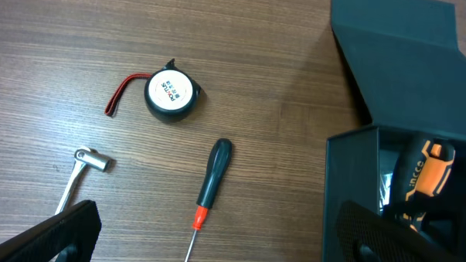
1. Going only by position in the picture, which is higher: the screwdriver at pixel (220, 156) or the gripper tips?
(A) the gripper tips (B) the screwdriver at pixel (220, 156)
(B)
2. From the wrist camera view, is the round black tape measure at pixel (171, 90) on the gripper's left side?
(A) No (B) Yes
(B)
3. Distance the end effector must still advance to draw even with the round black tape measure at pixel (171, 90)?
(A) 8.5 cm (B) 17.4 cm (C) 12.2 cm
(B)
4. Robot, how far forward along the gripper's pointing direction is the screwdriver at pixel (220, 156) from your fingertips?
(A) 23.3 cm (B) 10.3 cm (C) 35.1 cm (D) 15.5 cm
(D)
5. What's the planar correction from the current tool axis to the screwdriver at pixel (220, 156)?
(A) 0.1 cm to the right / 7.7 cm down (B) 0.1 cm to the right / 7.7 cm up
(A)
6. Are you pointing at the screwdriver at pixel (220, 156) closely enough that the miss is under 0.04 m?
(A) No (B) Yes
(A)
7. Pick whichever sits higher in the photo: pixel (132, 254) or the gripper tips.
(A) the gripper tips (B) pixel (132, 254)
(A)
